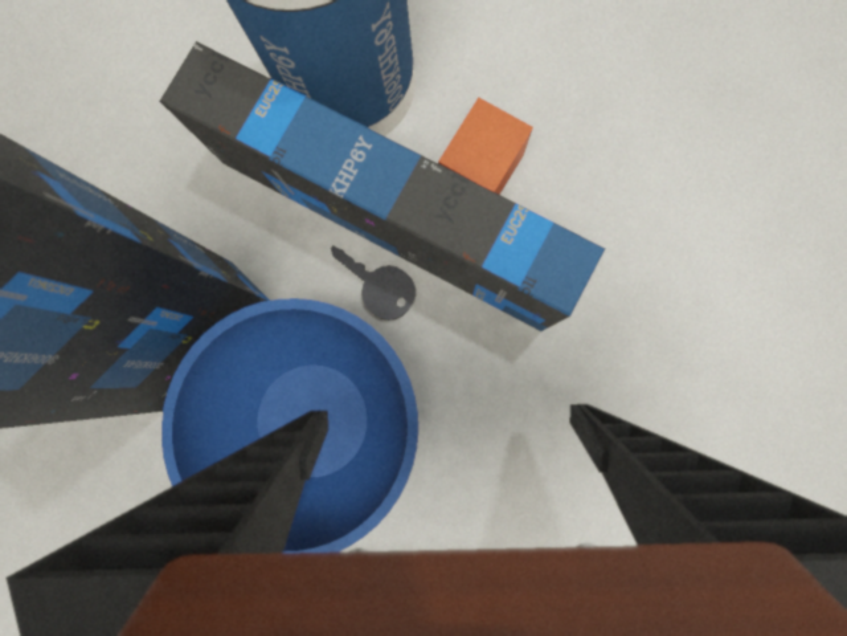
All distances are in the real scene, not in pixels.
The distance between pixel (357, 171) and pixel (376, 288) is 2.5 inches.
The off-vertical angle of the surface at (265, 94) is 90°.
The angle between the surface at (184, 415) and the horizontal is 75°.
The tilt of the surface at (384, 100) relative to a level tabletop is 90°.
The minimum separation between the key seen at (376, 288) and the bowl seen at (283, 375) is 0.8 inches.
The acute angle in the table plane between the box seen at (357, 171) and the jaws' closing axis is 30°.
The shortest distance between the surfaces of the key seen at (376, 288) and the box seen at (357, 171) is 0.2 inches.
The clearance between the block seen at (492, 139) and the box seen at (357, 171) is 0.4 inches.
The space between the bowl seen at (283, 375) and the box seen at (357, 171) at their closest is 1.3 inches.
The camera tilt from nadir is 7°.
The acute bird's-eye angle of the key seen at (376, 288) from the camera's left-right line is 30°.
